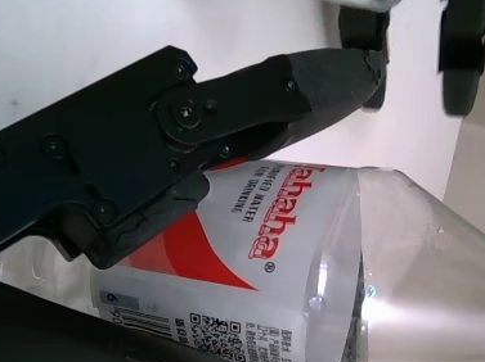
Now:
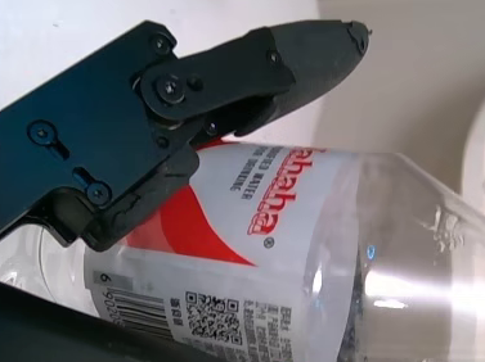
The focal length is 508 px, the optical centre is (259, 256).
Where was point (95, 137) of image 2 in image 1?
moved
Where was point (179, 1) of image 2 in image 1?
[317, 151]
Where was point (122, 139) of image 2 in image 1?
moved
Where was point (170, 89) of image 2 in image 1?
moved
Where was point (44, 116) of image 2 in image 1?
on the gripper
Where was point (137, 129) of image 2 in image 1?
moved
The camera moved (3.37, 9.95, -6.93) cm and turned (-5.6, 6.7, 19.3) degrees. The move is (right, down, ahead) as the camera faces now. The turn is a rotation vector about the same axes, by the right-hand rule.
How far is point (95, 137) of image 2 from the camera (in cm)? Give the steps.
Same point in image 1: it moved, so can't triangulate
Depth by eye ≈ 7.8 cm
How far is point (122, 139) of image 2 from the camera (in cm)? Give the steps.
Same point in image 1: it moved, so can't triangulate
Depth by eye ≈ 8.0 cm
